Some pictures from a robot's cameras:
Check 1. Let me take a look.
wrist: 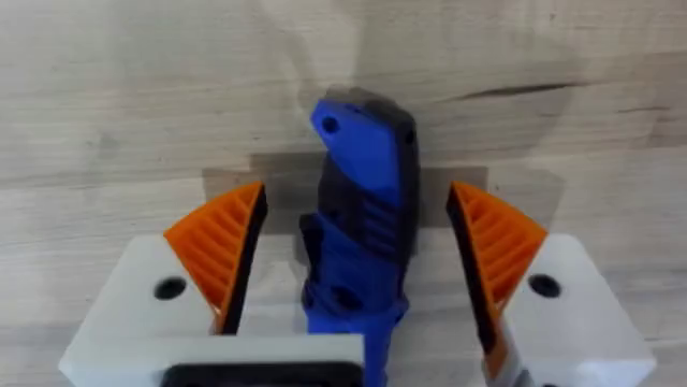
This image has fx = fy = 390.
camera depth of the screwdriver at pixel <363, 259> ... 0.177 m
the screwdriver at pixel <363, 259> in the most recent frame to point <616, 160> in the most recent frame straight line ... 0.138 m
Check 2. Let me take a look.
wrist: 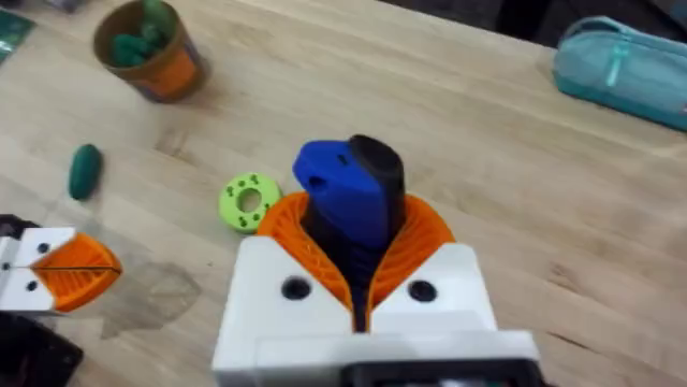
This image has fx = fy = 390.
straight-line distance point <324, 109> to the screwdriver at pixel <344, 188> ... 0.500 m
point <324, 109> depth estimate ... 0.624 m
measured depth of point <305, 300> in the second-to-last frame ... 0.211 m
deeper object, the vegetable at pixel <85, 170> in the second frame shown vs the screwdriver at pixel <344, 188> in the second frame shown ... the vegetable
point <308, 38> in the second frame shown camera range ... 0.681 m
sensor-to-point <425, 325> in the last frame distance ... 0.106 m
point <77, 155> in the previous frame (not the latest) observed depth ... 0.191 m
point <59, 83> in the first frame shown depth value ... 0.176 m
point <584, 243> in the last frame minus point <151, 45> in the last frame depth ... -0.098 m
